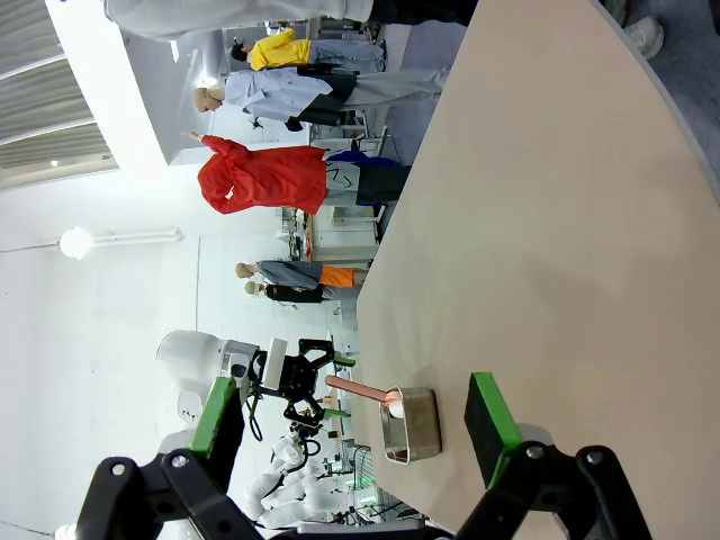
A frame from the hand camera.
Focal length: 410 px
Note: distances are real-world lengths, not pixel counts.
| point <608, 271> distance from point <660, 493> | 0.159 metres |
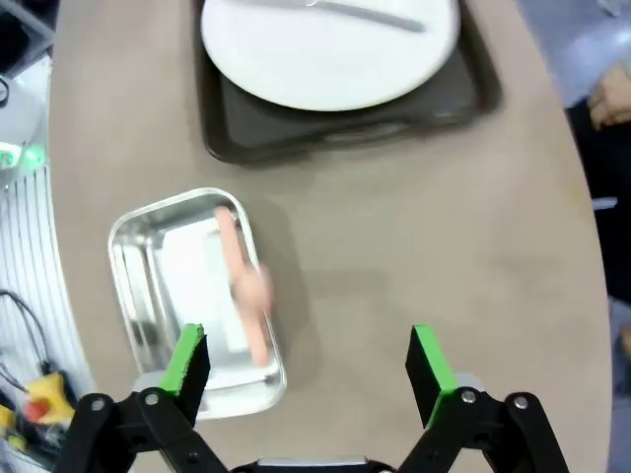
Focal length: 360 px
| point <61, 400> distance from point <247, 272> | 0.469 metres |
